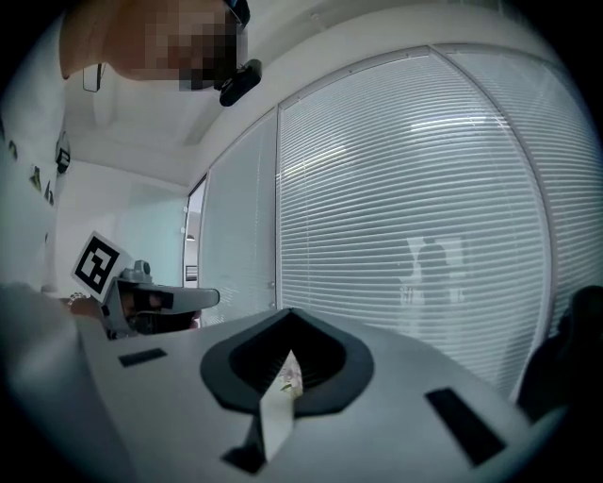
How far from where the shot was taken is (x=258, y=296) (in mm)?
717

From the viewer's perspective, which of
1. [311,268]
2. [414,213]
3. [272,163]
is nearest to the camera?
[414,213]

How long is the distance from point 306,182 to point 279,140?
1.330 feet

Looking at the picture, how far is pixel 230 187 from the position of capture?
102.9 centimetres

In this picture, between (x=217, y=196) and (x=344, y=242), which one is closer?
(x=344, y=242)

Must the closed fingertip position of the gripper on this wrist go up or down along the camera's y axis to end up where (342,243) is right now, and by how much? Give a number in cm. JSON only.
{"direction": "up", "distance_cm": 3.7}

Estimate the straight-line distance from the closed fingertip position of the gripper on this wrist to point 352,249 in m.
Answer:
0.416

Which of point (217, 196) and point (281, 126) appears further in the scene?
point (217, 196)

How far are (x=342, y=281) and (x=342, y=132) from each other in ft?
2.055

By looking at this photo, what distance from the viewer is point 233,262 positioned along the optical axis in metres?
0.888

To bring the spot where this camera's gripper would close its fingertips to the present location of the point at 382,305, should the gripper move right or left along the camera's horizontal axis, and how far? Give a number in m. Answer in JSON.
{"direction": "right", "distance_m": 0.275}

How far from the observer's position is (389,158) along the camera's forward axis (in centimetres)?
41.8

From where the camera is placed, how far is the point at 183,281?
179.9 cm

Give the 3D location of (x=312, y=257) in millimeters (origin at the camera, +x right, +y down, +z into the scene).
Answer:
(51, 70, 562)

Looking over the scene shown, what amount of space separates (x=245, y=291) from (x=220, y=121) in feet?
7.585

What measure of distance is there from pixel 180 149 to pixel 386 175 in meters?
3.081

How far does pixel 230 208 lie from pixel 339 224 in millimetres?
830

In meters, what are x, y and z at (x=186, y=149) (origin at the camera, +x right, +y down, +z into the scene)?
(-2.022, -1.605, 1.883)

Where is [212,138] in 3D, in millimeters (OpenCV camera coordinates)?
(-1214, -1413, 1555)

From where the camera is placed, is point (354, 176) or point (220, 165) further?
point (220, 165)

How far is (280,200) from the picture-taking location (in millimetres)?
695

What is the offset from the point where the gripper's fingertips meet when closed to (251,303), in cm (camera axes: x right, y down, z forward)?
(-26.9, 31.1, 64.4)

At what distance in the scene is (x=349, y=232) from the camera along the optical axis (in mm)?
489

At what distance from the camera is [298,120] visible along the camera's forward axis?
2.270 ft

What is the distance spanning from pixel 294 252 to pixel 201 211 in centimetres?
135.7

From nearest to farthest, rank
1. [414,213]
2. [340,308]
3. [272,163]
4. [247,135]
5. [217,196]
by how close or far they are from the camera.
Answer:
[414,213], [340,308], [272,163], [247,135], [217,196]

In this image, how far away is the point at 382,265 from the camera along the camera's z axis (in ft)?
1.361
